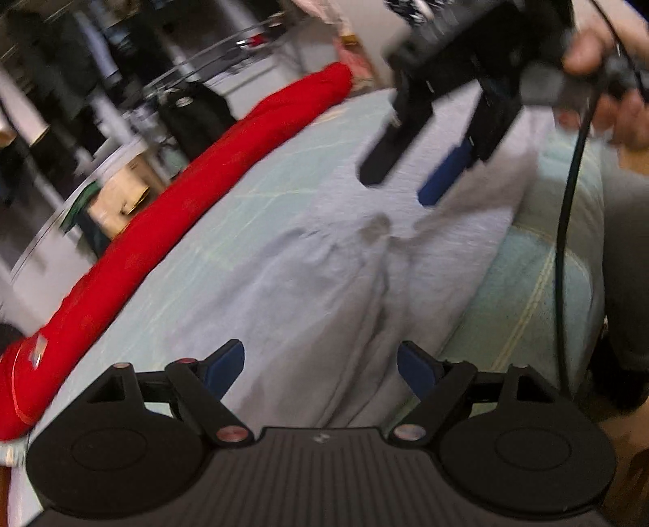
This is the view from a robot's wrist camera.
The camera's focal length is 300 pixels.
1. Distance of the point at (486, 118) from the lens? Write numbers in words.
One hundred seventy-nine millimetres
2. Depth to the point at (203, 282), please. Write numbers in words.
Four hundred seventeen millimetres
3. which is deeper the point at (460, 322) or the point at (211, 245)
The point at (211, 245)
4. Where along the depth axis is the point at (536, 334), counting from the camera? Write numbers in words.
One hundred twenty-five millimetres
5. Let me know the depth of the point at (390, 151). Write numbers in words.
One hundred fifty-one millimetres
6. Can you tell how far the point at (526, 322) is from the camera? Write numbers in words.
One hundred thirty-three millimetres
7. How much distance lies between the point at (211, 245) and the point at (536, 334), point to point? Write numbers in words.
Five hundred fourteen millimetres
